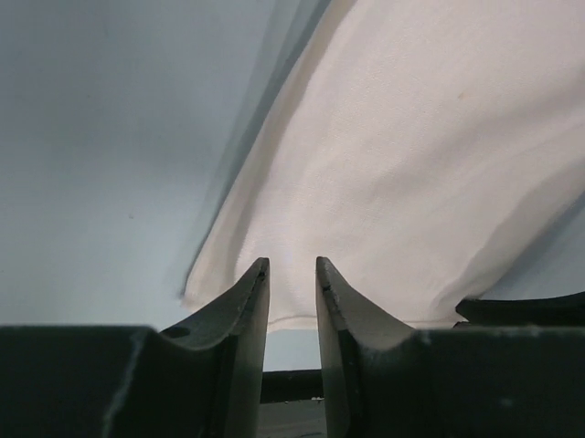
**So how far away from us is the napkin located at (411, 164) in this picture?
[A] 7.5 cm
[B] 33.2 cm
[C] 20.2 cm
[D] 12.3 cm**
[C]

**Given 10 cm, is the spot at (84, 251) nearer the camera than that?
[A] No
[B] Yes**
[A]

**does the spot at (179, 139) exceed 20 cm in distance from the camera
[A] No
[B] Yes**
[A]

